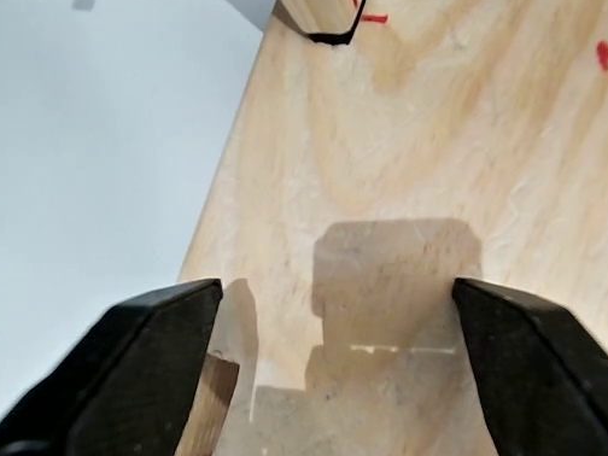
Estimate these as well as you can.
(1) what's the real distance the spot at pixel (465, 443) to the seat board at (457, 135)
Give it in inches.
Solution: ~3.4 in.
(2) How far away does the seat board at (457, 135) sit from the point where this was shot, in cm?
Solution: ~11.1 cm.
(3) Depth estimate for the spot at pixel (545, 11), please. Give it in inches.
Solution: ~4.5 in.
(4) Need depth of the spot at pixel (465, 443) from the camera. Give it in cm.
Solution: ~8.8 cm.
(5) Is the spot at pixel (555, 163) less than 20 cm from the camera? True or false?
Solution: True.
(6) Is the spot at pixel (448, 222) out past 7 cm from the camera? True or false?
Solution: True.
